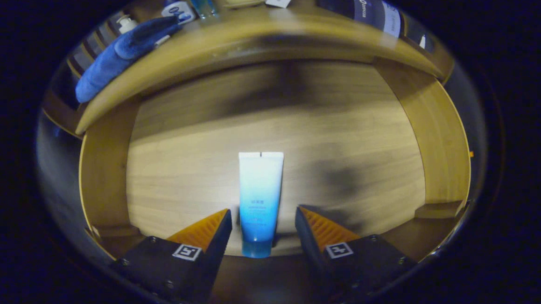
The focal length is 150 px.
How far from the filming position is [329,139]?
17.4 centimetres

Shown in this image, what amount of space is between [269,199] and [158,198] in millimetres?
160

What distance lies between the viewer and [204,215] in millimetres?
157

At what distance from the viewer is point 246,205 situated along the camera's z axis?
14.1 cm

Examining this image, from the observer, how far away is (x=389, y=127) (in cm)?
17.4

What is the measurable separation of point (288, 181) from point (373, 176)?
0.362 feet

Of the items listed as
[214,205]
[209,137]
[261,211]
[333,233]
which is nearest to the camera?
[333,233]

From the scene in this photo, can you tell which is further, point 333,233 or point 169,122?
point 169,122

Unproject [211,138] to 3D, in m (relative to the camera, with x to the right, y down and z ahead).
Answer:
(-0.075, -0.020, 0.184)

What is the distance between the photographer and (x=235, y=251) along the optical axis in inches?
5.60

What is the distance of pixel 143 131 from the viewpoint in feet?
0.65

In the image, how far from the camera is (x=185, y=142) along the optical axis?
185 millimetres

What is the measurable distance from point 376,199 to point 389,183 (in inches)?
1.26

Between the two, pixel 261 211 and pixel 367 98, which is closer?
pixel 261 211

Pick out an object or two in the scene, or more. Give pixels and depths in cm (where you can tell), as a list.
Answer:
- wooden countertop [261, 31]
- open wooden drawer [186, 166]: 17.5 cm

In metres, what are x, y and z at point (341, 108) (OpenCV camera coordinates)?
(0.098, -0.069, 0.186)

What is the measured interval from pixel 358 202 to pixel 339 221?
34 millimetres

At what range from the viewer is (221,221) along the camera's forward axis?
0.372 feet
